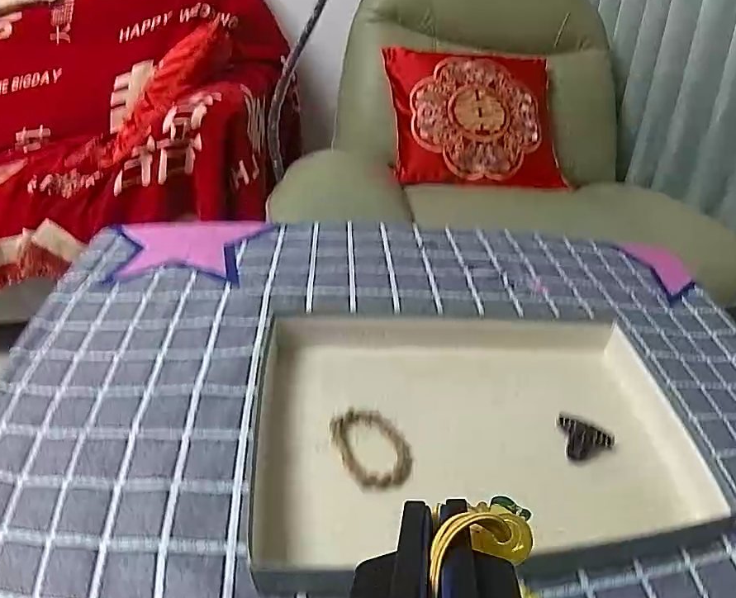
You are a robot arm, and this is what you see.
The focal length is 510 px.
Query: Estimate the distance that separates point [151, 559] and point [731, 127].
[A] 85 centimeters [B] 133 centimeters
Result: B
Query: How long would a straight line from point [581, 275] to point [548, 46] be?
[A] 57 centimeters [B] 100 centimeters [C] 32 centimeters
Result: B
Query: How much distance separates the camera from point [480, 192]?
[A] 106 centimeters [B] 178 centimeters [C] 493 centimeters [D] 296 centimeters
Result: A
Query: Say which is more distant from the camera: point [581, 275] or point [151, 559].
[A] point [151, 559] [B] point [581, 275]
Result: B
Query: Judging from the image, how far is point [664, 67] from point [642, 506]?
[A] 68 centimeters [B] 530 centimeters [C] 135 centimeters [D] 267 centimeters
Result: C
